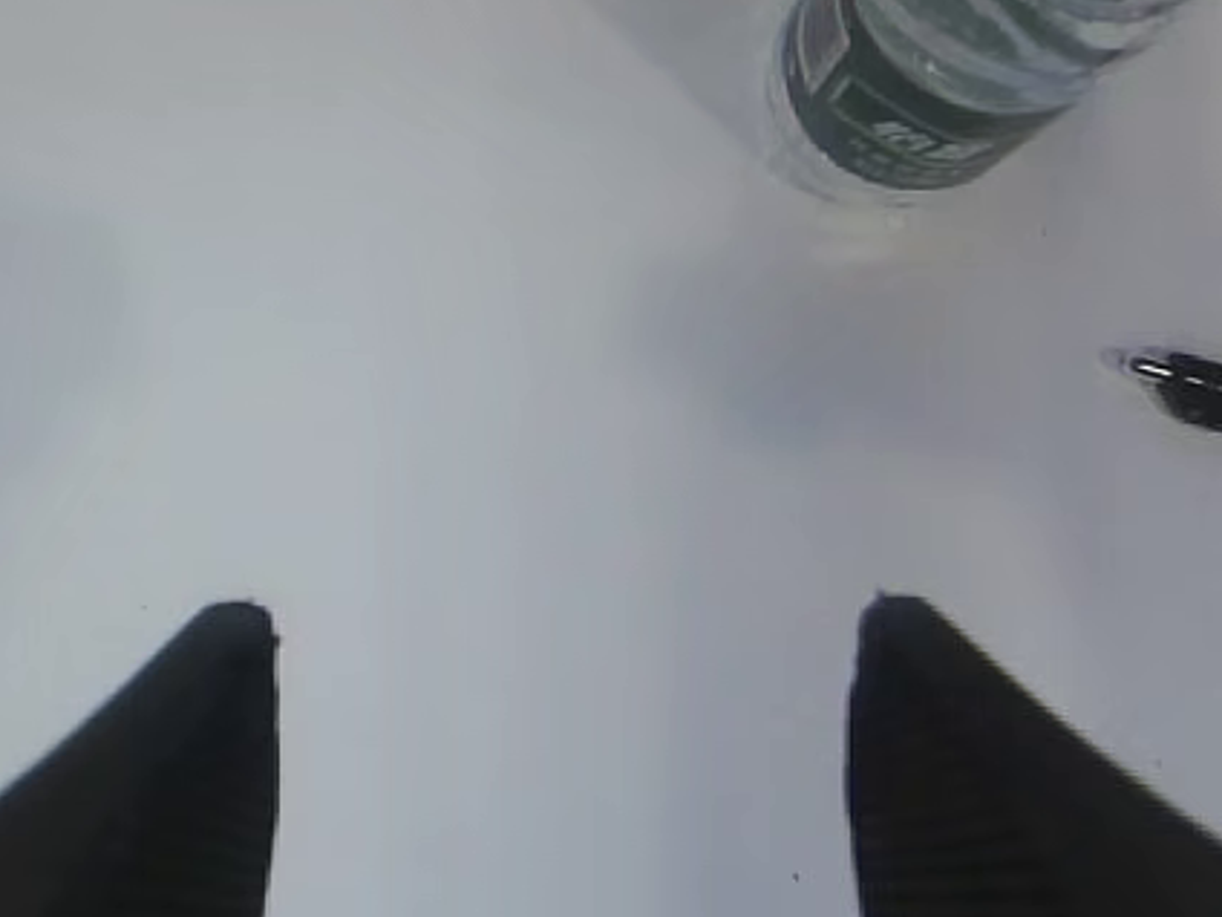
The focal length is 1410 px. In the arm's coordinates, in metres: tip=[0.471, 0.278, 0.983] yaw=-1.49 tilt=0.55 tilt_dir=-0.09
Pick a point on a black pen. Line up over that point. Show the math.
Black pen: at (1214, 396)
Going straight down, the gripper lands at: (462, 625)
Error right in the image ≈ 0.178 m
Error up in the image ≈ 0.055 m
Image right, in the arm's axes = (cos(yaw), sin(yaw)) = (cos(-1.49), sin(-1.49)) = (0.081, -0.997)
Image up, in the arm's axes = (-sin(yaw), cos(yaw)) = (0.997, 0.081)
Move = error right × image right + error up × image up = 0.178 × (0.081, -0.997) + 0.055 × (0.997, 0.081) = (0.069, -0.173) m
Goal = tip + move = (0.471, 0.278) + (0.069, -0.173) = (0.540, 0.105) m
Distance to move = √(0.069² + (-0.173)²) = 0.186 m
Lined up before moving (within 0.02 m)? 0.186 ≥ 0.02, so no
